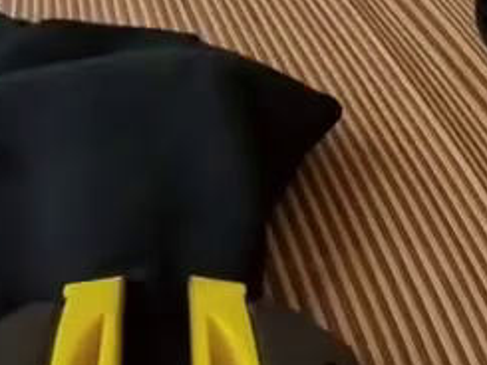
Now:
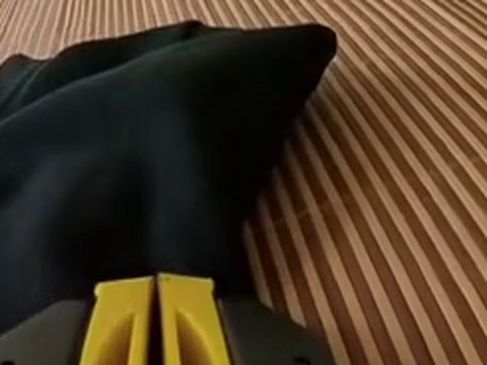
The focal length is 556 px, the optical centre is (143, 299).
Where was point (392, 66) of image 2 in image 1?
[359, 125]
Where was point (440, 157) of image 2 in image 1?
[397, 234]
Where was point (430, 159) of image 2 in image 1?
[389, 234]
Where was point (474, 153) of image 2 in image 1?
[422, 237]
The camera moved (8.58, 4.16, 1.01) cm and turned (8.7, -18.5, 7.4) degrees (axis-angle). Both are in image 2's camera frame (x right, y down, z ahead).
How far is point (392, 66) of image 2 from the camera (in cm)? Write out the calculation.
In image 1: (359, 125)
Lens distortion: too large to triangulate
Depth by eye ≈ 26.8 cm
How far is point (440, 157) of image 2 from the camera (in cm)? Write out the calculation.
In image 1: (397, 234)
Lens distortion: too large to triangulate
Depth by eye ≈ 21.3 cm
